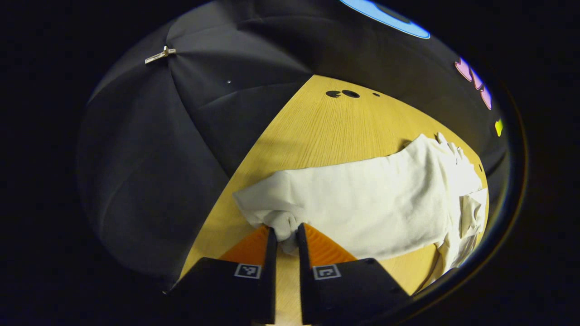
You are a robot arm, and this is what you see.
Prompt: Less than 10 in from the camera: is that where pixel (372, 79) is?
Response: No

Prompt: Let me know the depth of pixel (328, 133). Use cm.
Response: About 25.5 cm

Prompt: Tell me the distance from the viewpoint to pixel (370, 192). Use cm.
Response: About 17.8 cm

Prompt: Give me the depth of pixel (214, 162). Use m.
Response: About 0.513 m

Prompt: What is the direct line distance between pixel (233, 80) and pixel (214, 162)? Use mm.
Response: About 353 mm

